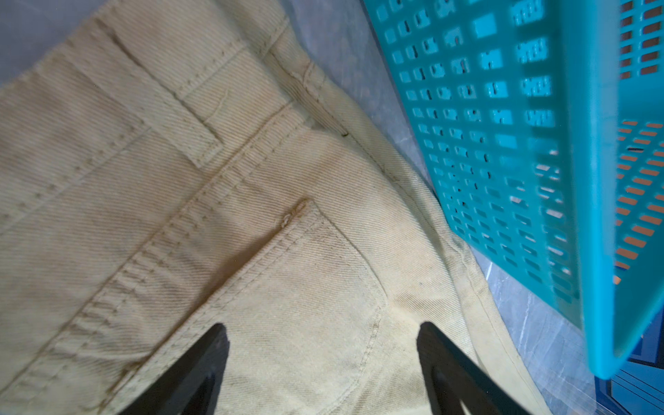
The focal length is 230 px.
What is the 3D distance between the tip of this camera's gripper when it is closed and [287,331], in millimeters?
65

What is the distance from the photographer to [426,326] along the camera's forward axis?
0.314 feet

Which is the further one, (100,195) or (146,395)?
(100,195)

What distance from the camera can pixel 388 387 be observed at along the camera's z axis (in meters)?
0.200

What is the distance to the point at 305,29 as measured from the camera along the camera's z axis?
0.123 m

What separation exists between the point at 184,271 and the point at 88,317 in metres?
0.041

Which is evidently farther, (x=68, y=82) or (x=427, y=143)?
(x=427, y=143)

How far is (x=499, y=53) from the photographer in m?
0.078

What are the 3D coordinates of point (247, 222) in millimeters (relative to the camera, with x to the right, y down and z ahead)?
(-43, 10, 131)

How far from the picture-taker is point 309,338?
0.156 m

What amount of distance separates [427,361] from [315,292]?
0.074 metres

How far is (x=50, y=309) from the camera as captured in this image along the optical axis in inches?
3.91

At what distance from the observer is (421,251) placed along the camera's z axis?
0.169 metres

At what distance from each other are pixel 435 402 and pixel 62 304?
0.158 meters

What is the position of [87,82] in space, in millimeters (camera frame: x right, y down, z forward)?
(-93, -45, 90)

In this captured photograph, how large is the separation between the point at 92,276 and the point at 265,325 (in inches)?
3.47

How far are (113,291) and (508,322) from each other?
40.1 cm

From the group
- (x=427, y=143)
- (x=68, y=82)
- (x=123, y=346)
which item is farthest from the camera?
(x=427, y=143)

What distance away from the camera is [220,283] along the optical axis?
5.18 inches

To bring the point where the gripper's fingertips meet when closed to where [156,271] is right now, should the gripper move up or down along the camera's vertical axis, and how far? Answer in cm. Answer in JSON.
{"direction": "up", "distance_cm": 1.9}

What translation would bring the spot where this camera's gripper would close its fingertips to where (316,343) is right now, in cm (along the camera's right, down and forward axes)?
(-0.6, 3.9, 6.4)

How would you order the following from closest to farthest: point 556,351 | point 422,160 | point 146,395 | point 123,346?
point 146,395 < point 123,346 < point 422,160 < point 556,351

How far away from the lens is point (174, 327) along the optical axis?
0.415ft

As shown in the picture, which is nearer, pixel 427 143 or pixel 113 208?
pixel 113 208

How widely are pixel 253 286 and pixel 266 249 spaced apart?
0.023m

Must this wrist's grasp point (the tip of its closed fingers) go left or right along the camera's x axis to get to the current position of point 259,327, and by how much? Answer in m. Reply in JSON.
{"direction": "left", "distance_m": 0.041}

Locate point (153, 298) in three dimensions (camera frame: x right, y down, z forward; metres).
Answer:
(-0.088, 0.045, 0.118)
